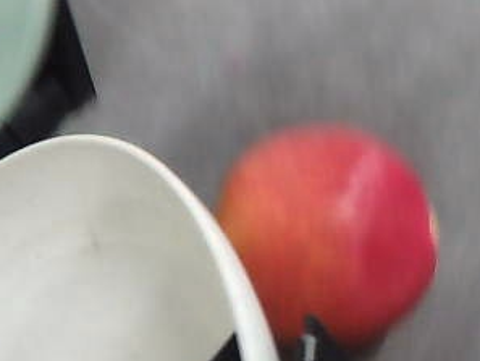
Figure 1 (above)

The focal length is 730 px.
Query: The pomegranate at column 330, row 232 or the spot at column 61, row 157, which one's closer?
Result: the spot at column 61, row 157
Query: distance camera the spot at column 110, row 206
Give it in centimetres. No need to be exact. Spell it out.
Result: eighteen centimetres
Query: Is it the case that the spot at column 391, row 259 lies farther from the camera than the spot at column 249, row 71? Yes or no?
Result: no
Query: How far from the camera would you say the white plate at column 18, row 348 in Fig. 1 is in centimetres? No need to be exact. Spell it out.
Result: twenty-one centimetres
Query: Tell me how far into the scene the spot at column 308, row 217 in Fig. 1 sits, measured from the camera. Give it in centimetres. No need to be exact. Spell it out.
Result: twenty-three centimetres
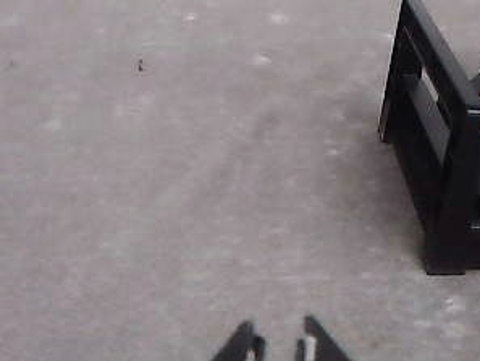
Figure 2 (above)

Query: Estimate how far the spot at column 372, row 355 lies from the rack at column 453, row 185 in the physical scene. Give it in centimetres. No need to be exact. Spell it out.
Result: seven centimetres
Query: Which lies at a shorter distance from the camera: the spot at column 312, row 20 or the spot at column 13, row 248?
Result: the spot at column 13, row 248
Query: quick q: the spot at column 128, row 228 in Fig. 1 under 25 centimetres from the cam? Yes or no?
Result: yes
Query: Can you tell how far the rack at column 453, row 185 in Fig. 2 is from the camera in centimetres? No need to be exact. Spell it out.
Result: twenty-nine centimetres
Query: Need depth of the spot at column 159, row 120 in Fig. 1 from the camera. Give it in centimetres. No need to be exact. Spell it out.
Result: thirty-eight centimetres
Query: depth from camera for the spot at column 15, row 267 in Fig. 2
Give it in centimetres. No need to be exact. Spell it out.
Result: thirty centimetres
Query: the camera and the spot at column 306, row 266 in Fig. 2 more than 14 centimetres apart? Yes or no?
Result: yes
